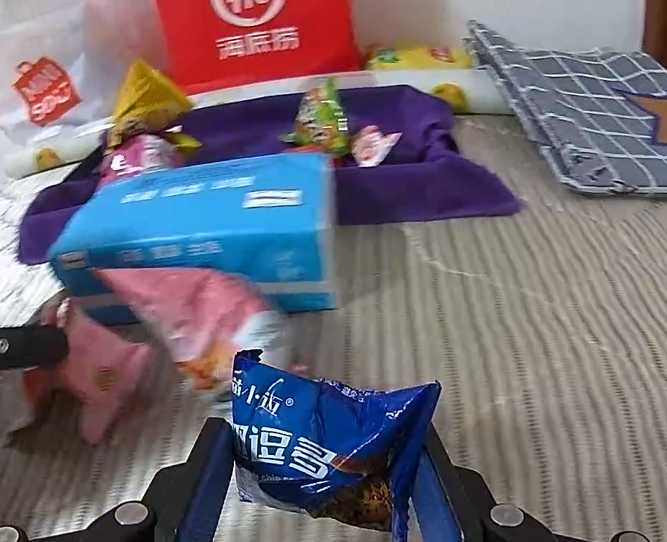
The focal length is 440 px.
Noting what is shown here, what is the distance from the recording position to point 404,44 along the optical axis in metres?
0.557

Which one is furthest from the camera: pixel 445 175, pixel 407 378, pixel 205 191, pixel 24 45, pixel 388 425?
pixel 24 45

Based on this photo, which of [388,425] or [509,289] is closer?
[388,425]

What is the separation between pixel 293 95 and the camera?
0.440 metres

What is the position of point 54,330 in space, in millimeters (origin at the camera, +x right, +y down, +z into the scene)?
(-125, 24, 170)

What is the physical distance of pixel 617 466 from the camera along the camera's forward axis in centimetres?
14.4

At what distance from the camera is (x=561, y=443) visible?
0.515 ft

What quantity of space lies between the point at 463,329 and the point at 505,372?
33 millimetres

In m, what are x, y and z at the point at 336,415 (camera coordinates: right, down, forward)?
(0.001, 0.034, 0.101)

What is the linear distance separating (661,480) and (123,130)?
40.6 centimetres

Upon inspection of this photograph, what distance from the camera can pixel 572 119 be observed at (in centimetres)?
33.6

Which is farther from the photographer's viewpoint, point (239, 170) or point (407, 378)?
point (239, 170)

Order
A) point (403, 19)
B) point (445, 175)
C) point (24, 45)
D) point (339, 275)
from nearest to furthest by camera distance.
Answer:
point (339, 275) < point (445, 175) < point (24, 45) < point (403, 19)

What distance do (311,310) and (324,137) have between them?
182 mm

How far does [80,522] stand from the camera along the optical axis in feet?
0.472

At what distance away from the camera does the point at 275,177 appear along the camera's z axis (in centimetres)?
22.9

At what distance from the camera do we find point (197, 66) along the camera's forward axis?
0.487m

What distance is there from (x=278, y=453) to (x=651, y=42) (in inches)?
28.89

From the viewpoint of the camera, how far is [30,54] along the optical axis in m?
0.407

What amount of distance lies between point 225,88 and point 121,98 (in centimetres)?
15.8

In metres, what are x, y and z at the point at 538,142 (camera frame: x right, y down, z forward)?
(0.179, -0.116, 0.349)

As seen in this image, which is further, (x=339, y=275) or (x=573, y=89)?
(x=573, y=89)

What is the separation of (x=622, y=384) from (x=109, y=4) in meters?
0.649
